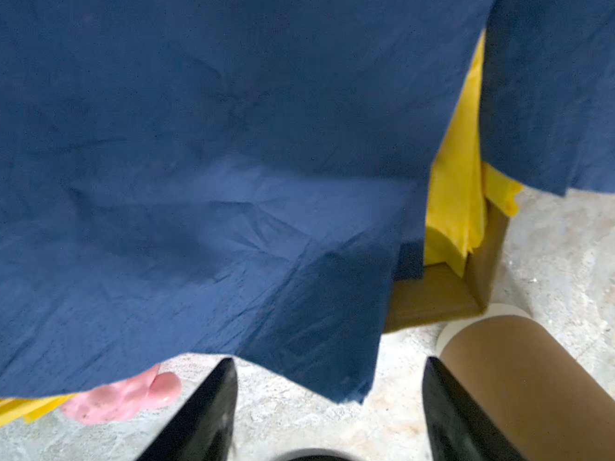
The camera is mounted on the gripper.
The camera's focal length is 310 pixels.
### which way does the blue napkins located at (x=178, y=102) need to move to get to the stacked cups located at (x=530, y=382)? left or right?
right

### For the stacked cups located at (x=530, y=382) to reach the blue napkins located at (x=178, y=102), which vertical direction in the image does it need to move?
up

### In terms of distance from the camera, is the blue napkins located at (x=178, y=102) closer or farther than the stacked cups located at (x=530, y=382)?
closer

